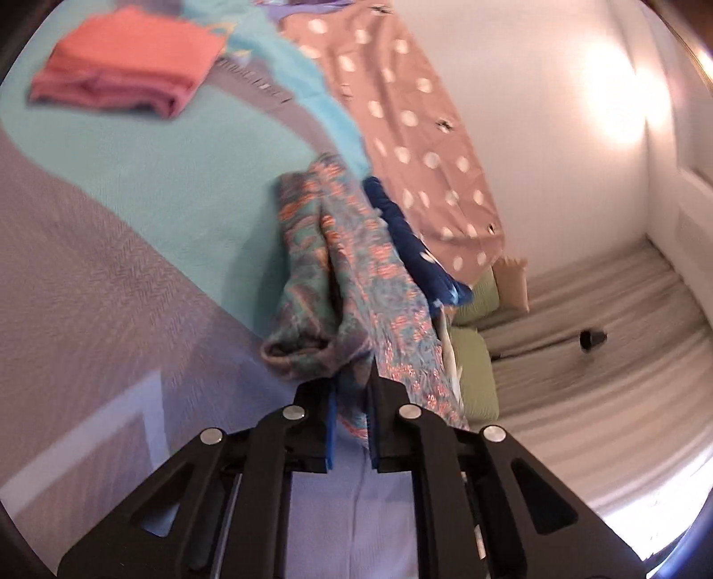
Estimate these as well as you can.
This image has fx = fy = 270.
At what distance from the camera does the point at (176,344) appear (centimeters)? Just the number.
9.8

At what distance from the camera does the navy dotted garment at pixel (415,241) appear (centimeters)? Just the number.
62.6

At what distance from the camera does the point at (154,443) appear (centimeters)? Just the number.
7.1

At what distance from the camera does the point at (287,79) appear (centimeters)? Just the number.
37.5

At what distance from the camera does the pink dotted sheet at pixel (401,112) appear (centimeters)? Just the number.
89.0

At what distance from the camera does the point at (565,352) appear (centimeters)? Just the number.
121.3

